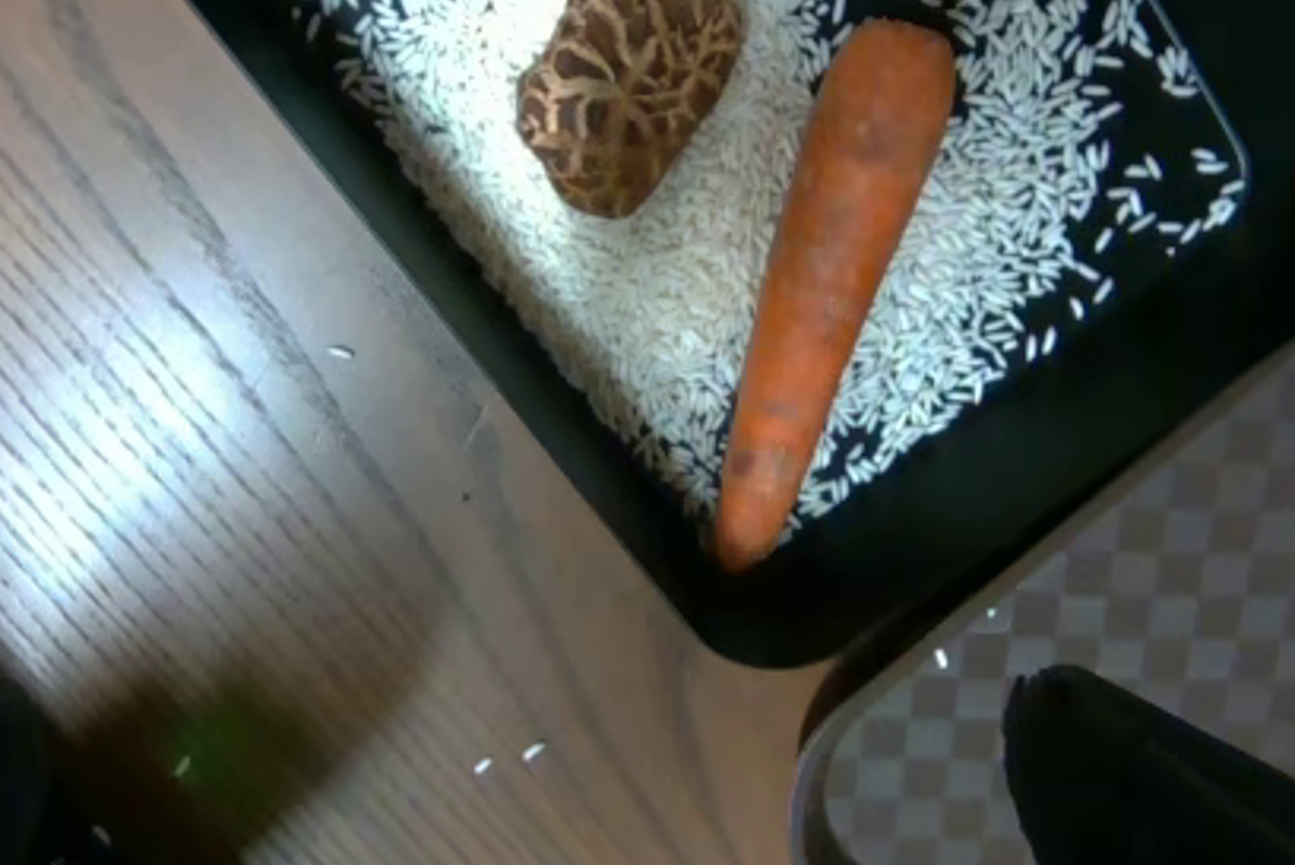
Of the two, the carrot and the black tray at (932, 530), which one is farther back?
[A] the black tray
[B] the carrot
[A] the black tray
The carrot length?
[A] 136 mm
[B] 209 mm
[A] 136 mm
Does the carrot measure less than 60 mm from side to side?
[A] No
[B] Yes
[B] Yes
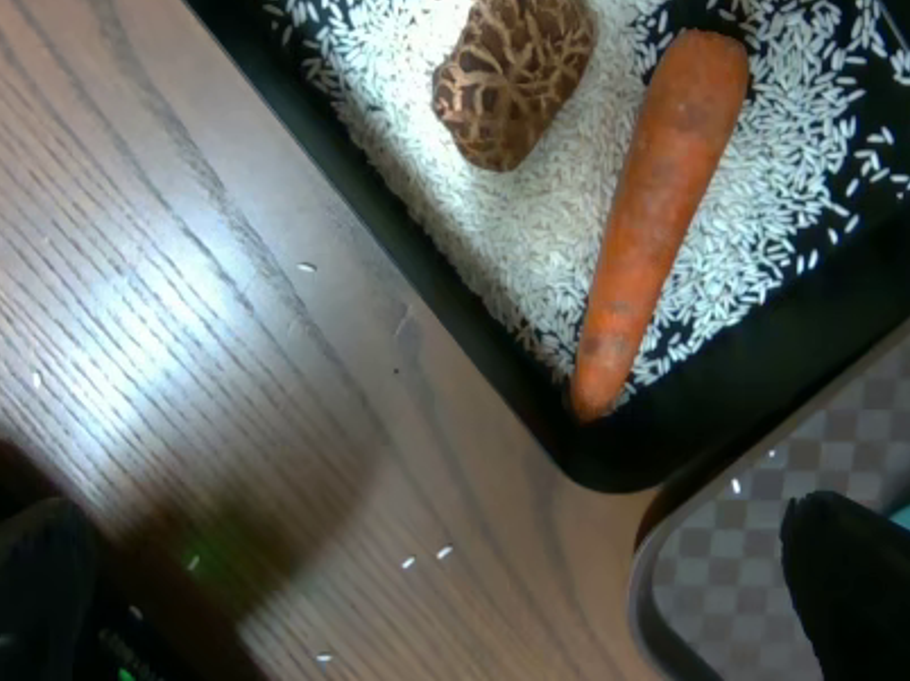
Of the two, the black tray and the carrot, which one is farther back?
[A] the carrot
[B] the black tray
[B] the black tray
